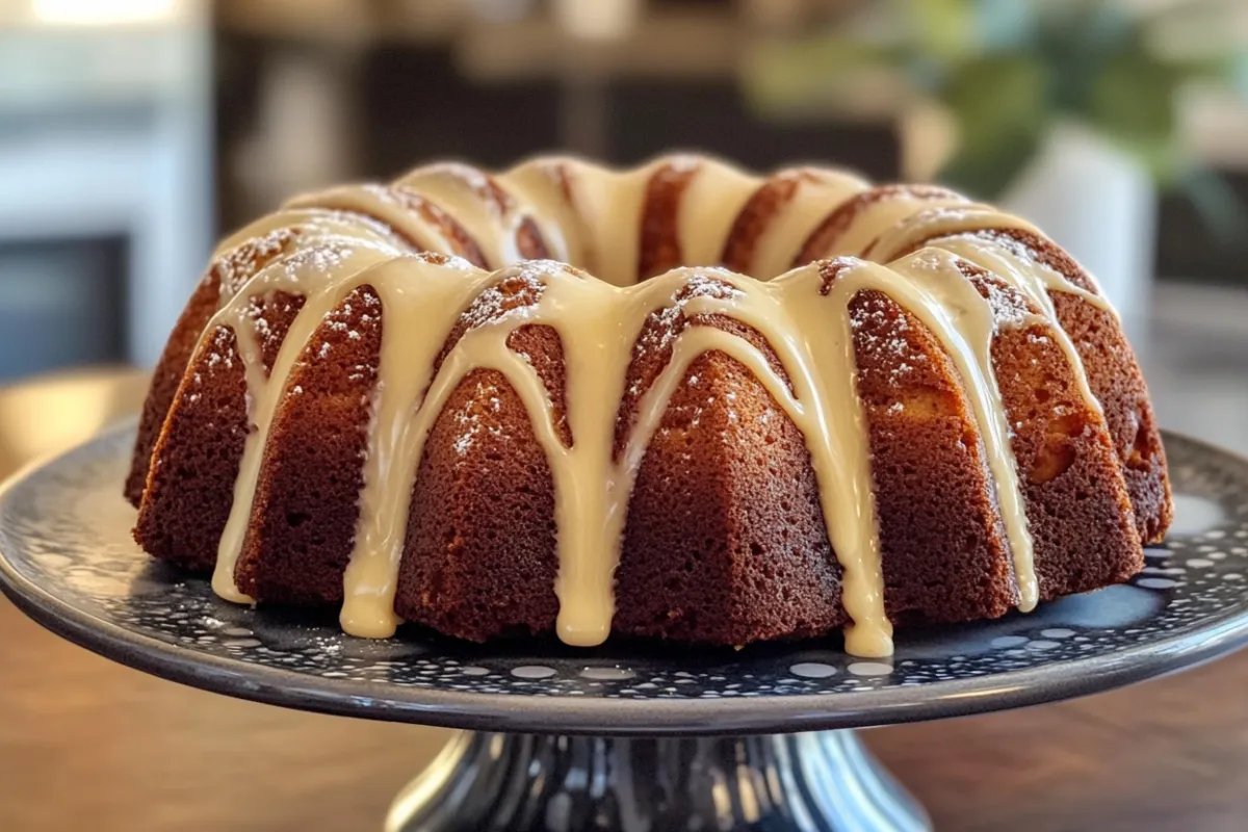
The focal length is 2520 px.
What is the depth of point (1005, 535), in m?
0.674
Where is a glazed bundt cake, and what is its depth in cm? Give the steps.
Position in the image: (650, 411)
Opposite edges: (149, 404), (1152, 418)
Size in the image = sqrt((1152 - 149)^2 + (418 - 404)^2) = 1003 px
Actual size: about 26.9 cm
Depth = focal length * actual size / size in the image = 2520 * 26.9 / 1003 = 67.6 cm
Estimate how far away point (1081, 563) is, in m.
0.689
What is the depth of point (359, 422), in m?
0.679
